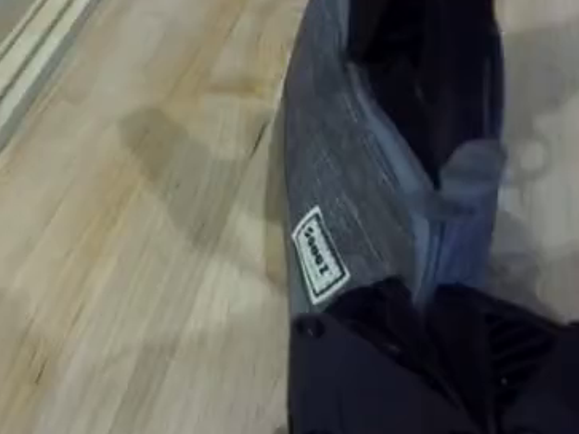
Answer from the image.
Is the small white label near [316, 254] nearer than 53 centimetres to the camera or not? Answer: yes
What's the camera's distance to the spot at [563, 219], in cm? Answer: 30.7 centimetres
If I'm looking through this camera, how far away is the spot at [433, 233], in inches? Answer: 8.0 inches
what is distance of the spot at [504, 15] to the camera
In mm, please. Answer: 425 millimetres
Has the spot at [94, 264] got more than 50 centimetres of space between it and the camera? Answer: no
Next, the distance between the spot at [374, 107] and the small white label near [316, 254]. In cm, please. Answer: 5.7 centimetres
